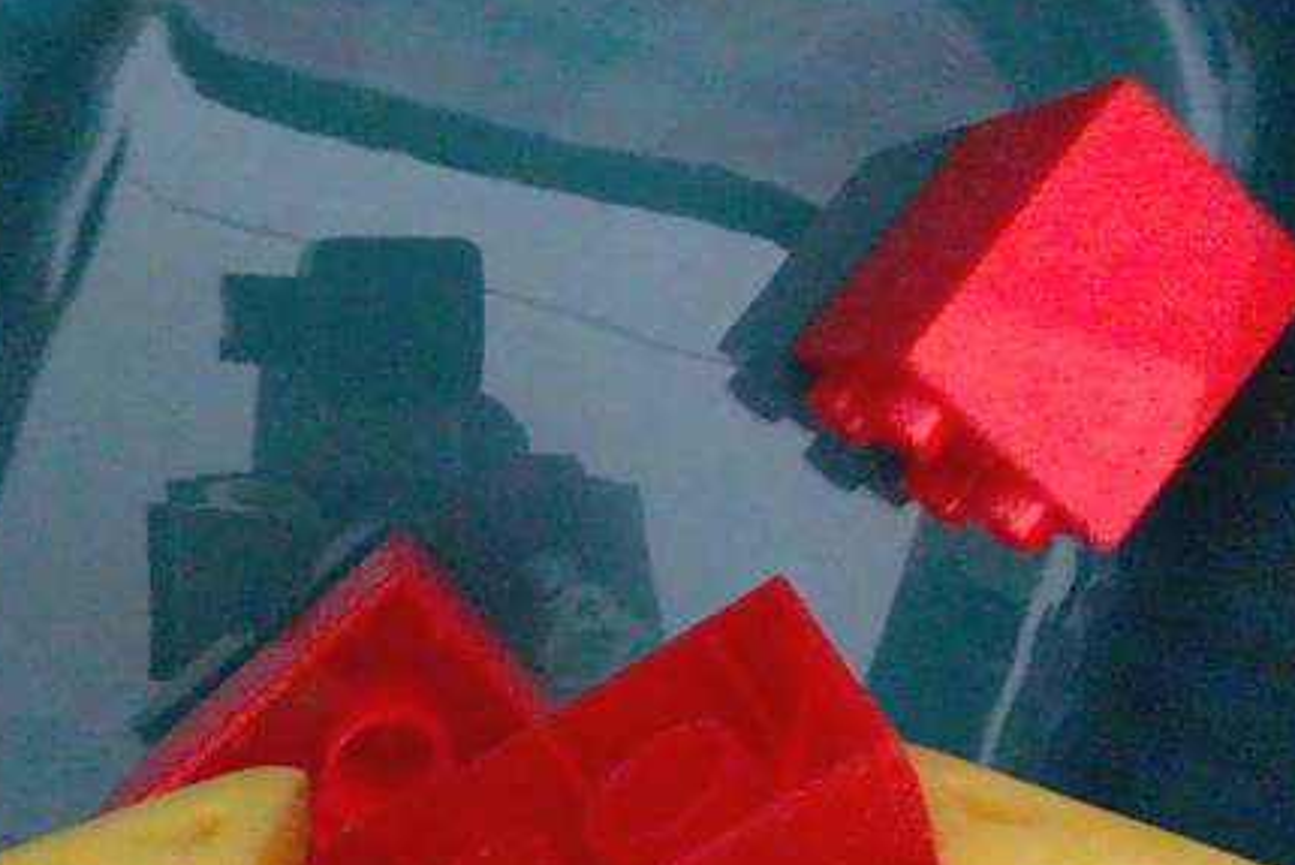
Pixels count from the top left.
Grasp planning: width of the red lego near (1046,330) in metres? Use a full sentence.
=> From the image, the width of the red lego near (1046,330) is estimated at 0.041 m.
